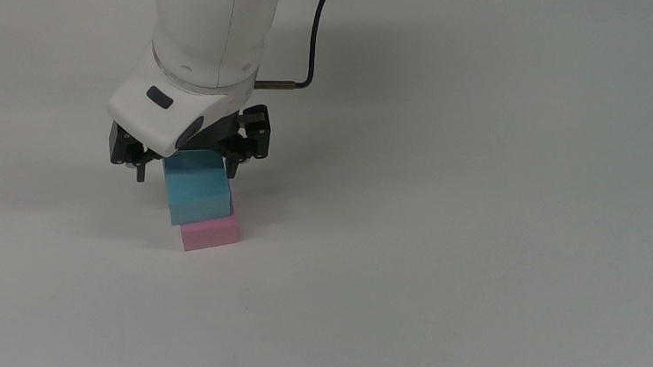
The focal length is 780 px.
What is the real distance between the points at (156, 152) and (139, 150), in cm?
15.4
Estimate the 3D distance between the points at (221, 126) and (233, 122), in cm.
1.8
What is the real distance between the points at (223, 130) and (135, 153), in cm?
11.4
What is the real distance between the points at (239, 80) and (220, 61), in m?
0.036
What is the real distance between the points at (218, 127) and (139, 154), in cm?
11.0
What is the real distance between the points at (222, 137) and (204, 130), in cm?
2.7
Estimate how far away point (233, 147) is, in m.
0.749
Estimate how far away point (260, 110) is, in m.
0.729
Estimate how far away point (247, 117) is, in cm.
72.6
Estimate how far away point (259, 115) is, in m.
0.727
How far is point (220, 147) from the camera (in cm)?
73.2
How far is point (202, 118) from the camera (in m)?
0.603
